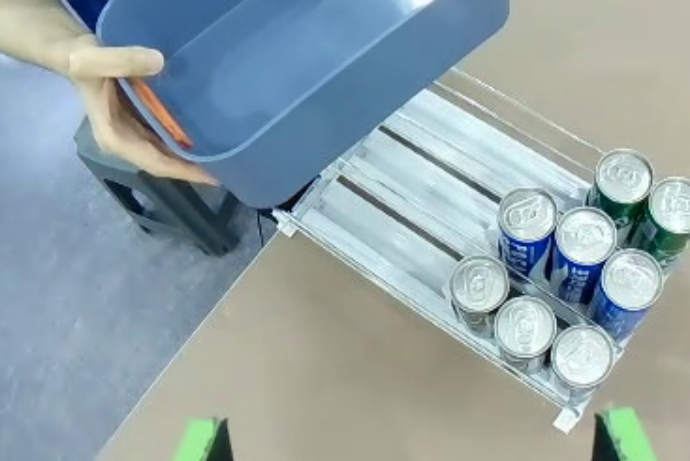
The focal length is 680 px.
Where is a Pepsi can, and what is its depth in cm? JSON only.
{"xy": [527, 209], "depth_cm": 56.8}
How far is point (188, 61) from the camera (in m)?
0.54
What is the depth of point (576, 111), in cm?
74.9
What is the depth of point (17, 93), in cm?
205.8
